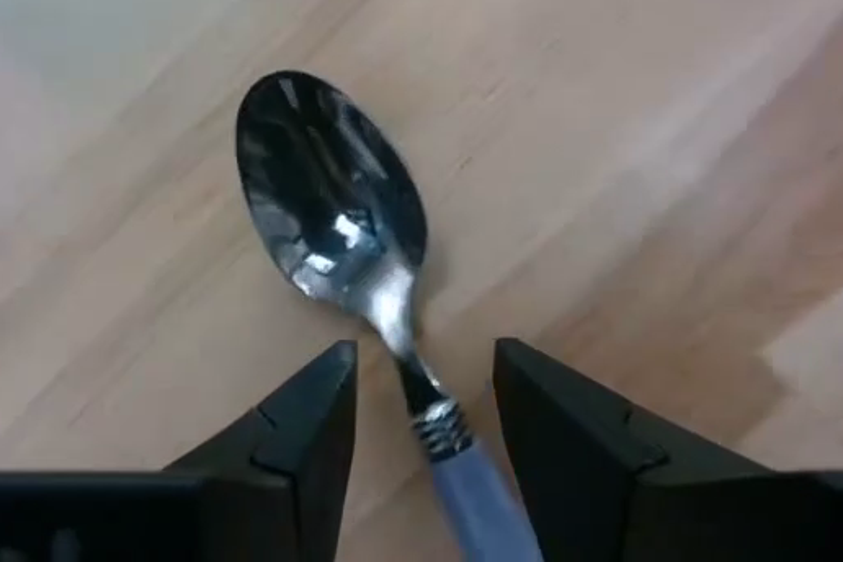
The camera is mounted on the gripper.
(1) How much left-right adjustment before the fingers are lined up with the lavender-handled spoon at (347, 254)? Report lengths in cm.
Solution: For the lavender-handled spoon at (347, 254): 1.8 centimeters to the left.
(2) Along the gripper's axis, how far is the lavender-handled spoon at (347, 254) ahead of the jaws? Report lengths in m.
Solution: Around 0.009 meters to go.
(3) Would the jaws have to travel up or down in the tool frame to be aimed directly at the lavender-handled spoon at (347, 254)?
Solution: In the end effector's frame, pointing straight at the lavender-handled spoon at (347, 254) requires the gripper to move up.
